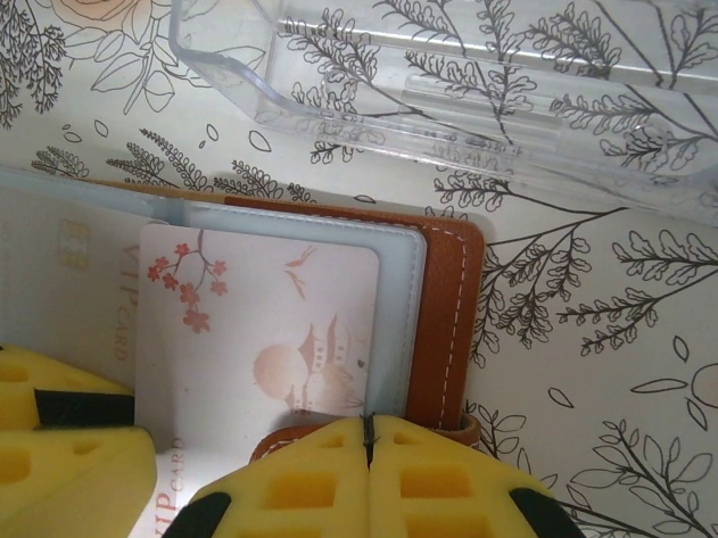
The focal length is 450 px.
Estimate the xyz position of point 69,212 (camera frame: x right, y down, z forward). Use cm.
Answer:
(-7.0, -1.4, 10.8)

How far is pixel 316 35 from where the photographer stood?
0.098 metres

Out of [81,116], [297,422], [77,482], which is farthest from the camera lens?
[81,116]

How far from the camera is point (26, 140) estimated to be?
0.126 m

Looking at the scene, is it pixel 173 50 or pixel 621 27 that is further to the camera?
pixel 173 50

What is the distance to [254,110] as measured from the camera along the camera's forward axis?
10.4 centimetres

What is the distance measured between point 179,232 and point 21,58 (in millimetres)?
80

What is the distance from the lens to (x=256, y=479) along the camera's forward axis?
68mm

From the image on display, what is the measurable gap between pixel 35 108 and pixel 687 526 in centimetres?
18.6

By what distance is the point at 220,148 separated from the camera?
0.354ft

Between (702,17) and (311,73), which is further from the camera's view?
(311,73)

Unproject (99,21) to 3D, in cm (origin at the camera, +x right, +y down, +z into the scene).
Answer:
(-6.7, -6.4, 11.5)

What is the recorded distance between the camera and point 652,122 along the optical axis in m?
0.080

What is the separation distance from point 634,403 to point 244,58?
0.112 m

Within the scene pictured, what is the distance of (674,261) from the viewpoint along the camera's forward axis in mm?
82

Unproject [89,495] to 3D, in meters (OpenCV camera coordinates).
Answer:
(-0.048, 0.040, 0.078)

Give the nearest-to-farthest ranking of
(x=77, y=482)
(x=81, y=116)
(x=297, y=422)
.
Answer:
(x=77, y=482), (x=297, y=422), (x=81, y=116)

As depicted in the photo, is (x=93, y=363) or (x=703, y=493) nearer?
(x=703, y=493)

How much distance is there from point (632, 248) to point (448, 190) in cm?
3.7

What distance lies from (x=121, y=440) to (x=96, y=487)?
0.036 ft

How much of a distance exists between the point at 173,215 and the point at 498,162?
0.071 meters

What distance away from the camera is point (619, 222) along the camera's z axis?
3.30 inches

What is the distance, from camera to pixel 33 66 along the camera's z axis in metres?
0.123
